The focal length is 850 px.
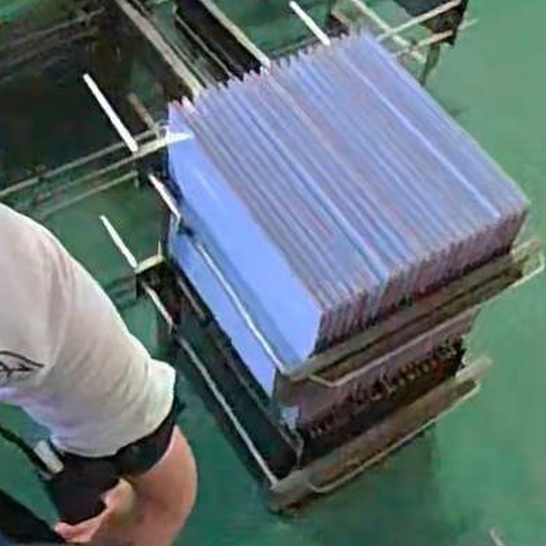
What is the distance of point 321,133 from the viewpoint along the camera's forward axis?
4.041 ft

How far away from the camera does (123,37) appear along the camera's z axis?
2072 millimetres

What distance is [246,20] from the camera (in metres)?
2.57

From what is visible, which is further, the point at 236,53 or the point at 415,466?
the point at 236,53

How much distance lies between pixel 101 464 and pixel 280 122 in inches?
29.75

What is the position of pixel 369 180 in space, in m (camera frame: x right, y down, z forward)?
(0.136, -0.132, 1.214)

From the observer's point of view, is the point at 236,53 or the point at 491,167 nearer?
the point at 491,167

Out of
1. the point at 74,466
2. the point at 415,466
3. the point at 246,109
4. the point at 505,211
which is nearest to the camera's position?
the point at 74,466

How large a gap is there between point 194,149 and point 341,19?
54.03 inches

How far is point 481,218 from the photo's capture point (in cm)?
115.9

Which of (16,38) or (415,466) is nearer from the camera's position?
(415,466)

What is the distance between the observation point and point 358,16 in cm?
248.5

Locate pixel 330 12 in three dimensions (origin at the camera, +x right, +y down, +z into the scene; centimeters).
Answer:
(17.3, -78.1, 252.0)

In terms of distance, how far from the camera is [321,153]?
4.070 ft

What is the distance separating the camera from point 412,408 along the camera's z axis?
143.5cm

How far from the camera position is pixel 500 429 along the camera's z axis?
1.86 metres

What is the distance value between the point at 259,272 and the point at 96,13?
105.9cm

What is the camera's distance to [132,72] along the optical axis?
6.936 feet

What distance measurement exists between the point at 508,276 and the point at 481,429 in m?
0.73

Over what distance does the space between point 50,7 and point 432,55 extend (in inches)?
39.69

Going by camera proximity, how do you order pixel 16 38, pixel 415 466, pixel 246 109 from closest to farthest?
pixel 246 109, pixel 415 466, pixel 16 38

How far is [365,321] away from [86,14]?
4.365ft

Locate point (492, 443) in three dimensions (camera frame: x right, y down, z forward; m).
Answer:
(0.448, 0.346, 1.842)
